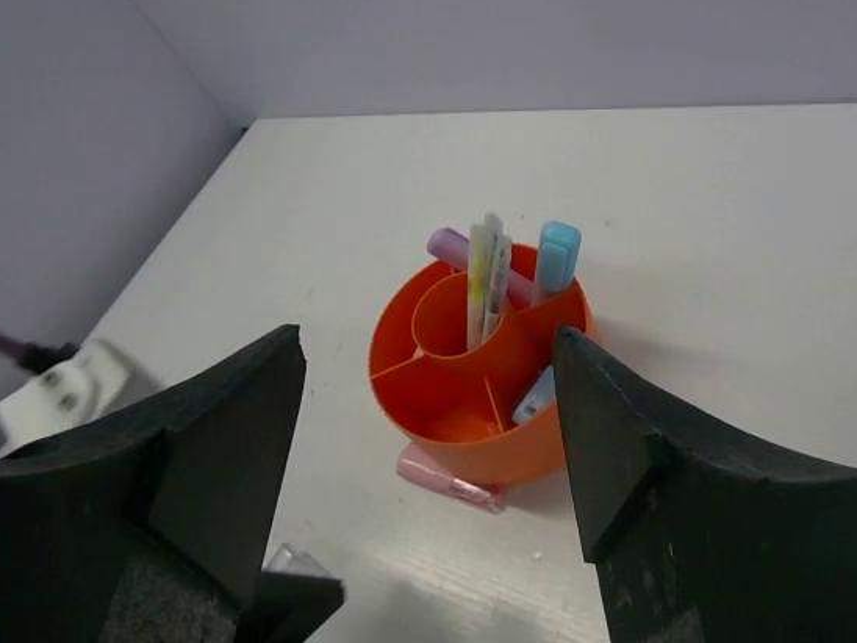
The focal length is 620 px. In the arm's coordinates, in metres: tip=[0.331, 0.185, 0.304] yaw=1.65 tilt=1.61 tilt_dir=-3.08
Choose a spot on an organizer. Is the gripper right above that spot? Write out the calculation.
Organizer: at (452, 396)
Spot straight below the gripper: (646, 614)
Offset right in the picture ≈ -0.095 m
Offset up in the picture ≈ 0.131 m
Picture right, in the arm's axes = (cos(yaw), sin(yaw)) = (cos(1.65), sin(1.65)) = (-0.079, 0.997)
Picture up, in the arm's axes = (-sin(yaw), cos(yaw)) = (-0.997, -0.079)
Move = offset right * picture right + offset up * picture up = -0.095 * (-0.079, 0.997) + 0.131 * (-0.997, -0.079) = (-0.123, -0.105) m
Target = tip + move = (0.331, 0.185) + (-0.123, -0.105) = (0.208, 0.080) m
Distance to move = sqrt((-0.123)^2 + (-0.105)^2) = 0.162 m
Lined up (within 0.02 m)? 0.162 >= 0.02, so no
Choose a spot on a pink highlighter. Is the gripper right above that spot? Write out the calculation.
Pink highlighter: at (430, 479)
Spot straight below the gripper: (646, 614)
Offset right in the picture ≈ -0.128 m
Offset up in the picture ≈ 0.093 m
Picture right, in the arm's axes = (cos(yaw), sin(yaw)) = (cos(1.65), sin(1.65)) = (-0.079, 0.997)
Picture up, in the arm's axes = (-sin(yaw), cos(yaw)) = (-0.997, -0.079)
Move = offset right * picture right + offset up * picture up = -0.128 * (-0.079, 0.997) + 0.093 * (-0.997, -0.079) = (-0.083, -0.135) m
Target = tip + move = (0.331, 0.185) + (-0.083, -0.135) = (0.248, 0.050) m
Distance to move = sqrt((-0.083)^2 + (-0.135)^2) = 0.158 m
Lined up (within 0.02 m)? 0.158 >= 0.02, so no
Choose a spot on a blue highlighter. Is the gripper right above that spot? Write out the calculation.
Blue highlighter: at (559, 243)
Spot straight below the gripper: (646, 614)
Offset right in the picture ≈ 0.010 m (measured in the arm's xy plane; from this camera angle, the point appears left of the landing spot)
Offset up in the picture ≈ 0.159 m
Picture right, in the arm's axes = (cos(yaw), sin(yaw)) = (cos(1.65), sin(1.65)) = (-0.079, 0.997)
Picture up, in the arm's axes = (-sin(yaw), cos(yaw)) = (-0.997, -0.079)
Move = offset right * picture right + offset up * picture up = 0.010 * (-0.079, 0.997) + 0.159 * (-0.997, -0.079) = (-0.159, -0.003) m
Target = tip + move = (0.331, 0.185) + (-0.159, -0.003) = (0.172, 0.182) m
Distance to move = sqrt((-0.159)^2 + (-0.003)^2) = 0.159 m
Lined up (within 0.02 m)? 0.159 >= 0.02, so no
